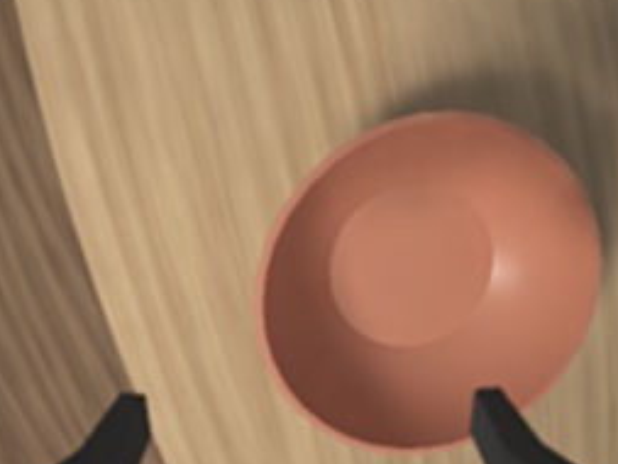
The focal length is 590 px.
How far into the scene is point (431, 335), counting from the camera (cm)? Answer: roughly 24.3 cm
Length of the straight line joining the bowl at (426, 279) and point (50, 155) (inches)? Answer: roughly 6.2 in
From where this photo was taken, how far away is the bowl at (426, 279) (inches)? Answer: roughly 9.3 in
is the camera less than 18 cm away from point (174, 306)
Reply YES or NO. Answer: NO
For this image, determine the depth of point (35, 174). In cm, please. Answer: roughly 21.5 cm
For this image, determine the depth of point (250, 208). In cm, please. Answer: roughly 22.6 cm
